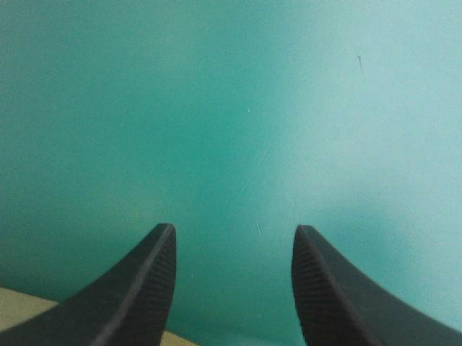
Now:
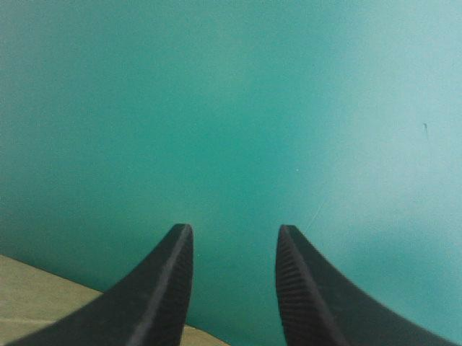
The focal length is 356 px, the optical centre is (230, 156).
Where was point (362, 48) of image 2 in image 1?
out of view
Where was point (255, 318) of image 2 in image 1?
[217, 248]
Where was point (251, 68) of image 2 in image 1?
[201, 15]
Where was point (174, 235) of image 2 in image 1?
on the gripper
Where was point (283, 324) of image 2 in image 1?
on the gripper
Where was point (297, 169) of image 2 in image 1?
[249, 108]
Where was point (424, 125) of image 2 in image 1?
[360, 57]
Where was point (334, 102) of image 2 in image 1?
[281, 43]
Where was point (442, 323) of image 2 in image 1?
[380, 227]
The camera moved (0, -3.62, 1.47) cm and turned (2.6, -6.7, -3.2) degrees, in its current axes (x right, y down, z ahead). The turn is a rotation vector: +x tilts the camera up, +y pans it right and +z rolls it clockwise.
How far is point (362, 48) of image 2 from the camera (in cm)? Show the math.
In image 1: out of view, so can't triangulate
Depth ≈ 28.4 cm
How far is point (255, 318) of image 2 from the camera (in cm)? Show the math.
In image 1: (217, 248)
Lens distortion: small
With the camera's turn undone = (217, 248) rotated by (-2.6, 6.7, 3.2) degrees = (253, 266)
Parallax in y = 266 - 318 = -52 px
Pixels from centre = 266 - 156 = 110 px
Depth = (focal length * move down - pixels from centre * move ahead) / parallax = (356 * (-3.62) - 110 * 1.47) / (-52) = (-1288.72 - 161.7) / (-52) = -1450.42 / (-52) = 27.9 cm
